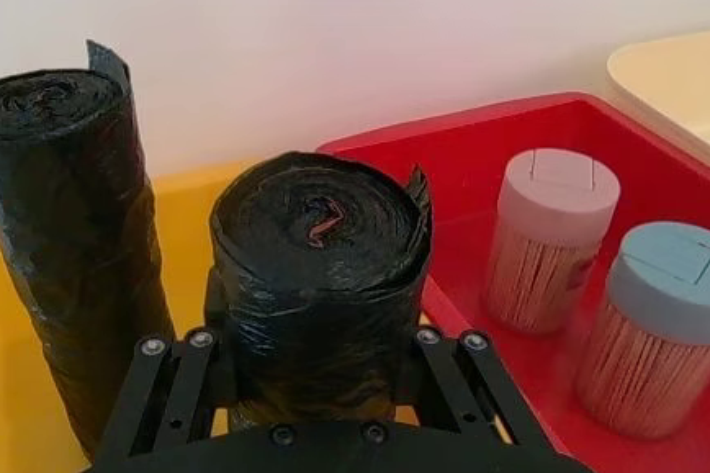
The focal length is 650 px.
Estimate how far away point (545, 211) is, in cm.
30.6
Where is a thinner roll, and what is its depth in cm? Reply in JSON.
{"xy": [48, 136], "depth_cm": 17.7}
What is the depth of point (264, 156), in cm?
42.2
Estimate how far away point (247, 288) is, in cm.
14.1
